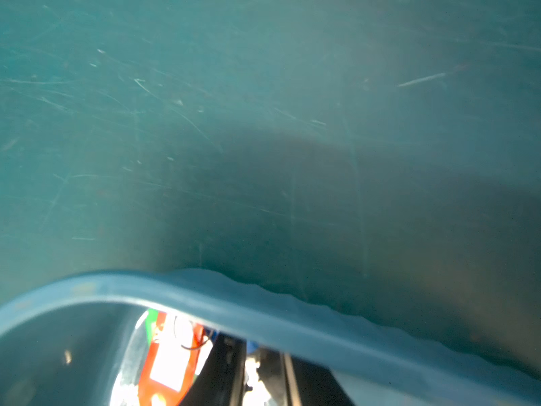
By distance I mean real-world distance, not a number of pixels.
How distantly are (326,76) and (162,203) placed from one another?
0.353 ft

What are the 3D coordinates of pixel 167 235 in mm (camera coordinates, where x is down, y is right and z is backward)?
(16, -54, -114)

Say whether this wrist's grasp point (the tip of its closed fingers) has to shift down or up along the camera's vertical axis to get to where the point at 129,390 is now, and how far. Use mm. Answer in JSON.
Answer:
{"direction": "down", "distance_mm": 26}

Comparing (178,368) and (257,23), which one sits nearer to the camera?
(178,368)

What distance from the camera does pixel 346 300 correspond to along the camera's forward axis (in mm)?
113

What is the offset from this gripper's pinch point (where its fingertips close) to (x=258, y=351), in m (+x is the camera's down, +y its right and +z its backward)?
(0.011, -0.004, -0.003)

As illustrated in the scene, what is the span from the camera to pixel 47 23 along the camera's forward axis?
12.4 cm

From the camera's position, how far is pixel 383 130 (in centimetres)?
12.2

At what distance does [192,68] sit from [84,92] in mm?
63

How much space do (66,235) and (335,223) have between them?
0.458ft

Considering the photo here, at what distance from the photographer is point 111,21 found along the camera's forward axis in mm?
124

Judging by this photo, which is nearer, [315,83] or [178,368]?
[178,368]

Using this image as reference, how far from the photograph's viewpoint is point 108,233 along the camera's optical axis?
0.371 feet

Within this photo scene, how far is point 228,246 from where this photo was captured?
0.376 ft

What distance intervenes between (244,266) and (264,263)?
10 mm

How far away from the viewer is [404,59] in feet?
0.413

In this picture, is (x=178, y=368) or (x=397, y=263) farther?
(x=397, y=263)

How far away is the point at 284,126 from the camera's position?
121mm

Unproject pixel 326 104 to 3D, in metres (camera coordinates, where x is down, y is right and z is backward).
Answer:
(-0.049, 0.029, -0.122)

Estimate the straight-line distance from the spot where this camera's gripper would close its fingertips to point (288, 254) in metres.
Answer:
0.033

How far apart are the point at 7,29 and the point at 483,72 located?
0.890 feet

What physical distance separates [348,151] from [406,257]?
0.056 meters

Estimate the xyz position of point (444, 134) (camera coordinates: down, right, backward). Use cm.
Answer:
(-3.3, 8.9, -12.2)

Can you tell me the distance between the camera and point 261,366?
0.099 meters

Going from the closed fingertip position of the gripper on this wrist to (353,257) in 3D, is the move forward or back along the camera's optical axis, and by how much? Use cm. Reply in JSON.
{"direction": "forward", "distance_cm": 1.9}
